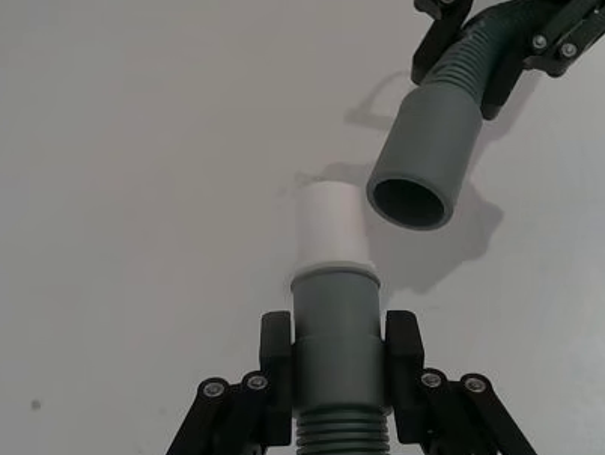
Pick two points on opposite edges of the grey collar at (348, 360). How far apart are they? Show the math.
Physical size ≈ 2.4 cm
Opposite edges: (292, 360), (383, 360)
Size in pixels = 383 - 292 = 91 px
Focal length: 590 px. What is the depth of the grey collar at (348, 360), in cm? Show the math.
Depth = focal length · physical size / size in pixels = 590 · 2.4 / 91 = 15.6 cm
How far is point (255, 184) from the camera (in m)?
0.349
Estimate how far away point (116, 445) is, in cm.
27.6
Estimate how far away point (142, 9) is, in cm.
45.1
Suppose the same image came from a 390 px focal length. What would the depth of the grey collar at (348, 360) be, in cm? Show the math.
Depth = focal length · physical size / size in pixels = 390 · 2.4 / 91 = 10.3 cm
